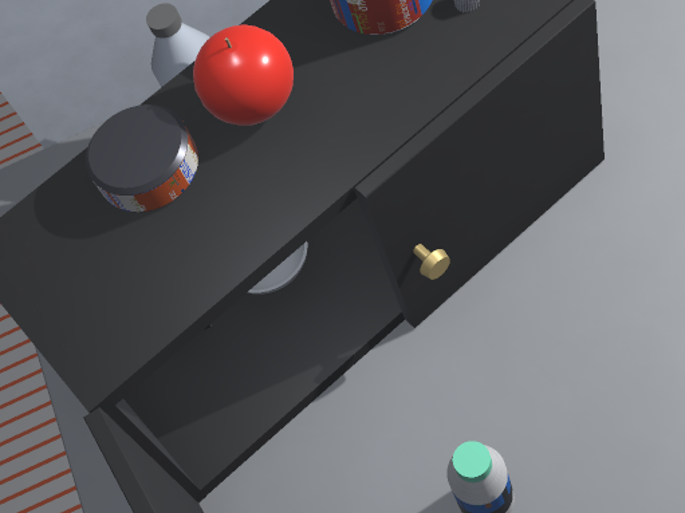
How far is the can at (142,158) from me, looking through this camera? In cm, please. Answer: 97.6
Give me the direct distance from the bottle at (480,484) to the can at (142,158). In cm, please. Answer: 37.0
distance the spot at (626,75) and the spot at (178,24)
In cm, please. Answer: 44.8
